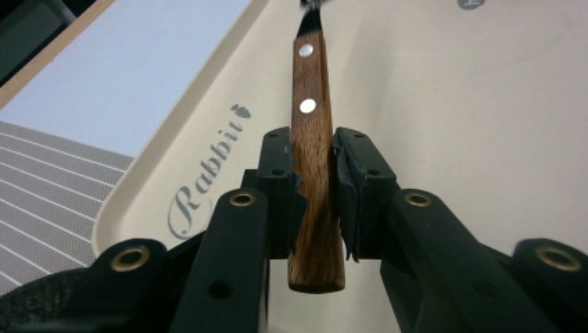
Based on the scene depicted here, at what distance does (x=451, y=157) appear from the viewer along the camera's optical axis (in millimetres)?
157

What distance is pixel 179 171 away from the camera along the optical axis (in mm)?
198

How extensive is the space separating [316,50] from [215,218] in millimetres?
115

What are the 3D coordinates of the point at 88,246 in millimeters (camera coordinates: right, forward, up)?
(-128, 187, -51)

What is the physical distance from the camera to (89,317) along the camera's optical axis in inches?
1.91

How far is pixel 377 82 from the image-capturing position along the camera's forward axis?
0.652ft

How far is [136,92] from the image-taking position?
0.876 ft

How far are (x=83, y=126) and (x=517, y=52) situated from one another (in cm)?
33.1

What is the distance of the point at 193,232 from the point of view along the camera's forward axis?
0.170 meters

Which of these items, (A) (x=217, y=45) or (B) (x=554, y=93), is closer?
(B) (x=554, y=93)

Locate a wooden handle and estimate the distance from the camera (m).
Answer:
(309, 83), 0.140 m

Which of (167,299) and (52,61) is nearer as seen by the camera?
(167,299)

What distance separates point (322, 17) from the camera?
255mm

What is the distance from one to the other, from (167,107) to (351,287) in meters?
0.198

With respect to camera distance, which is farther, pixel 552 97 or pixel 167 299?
pixel 552 97

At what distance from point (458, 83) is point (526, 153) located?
57 mm

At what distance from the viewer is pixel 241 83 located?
232 mm

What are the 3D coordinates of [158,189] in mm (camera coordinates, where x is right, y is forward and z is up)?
(-87, 194, -15)
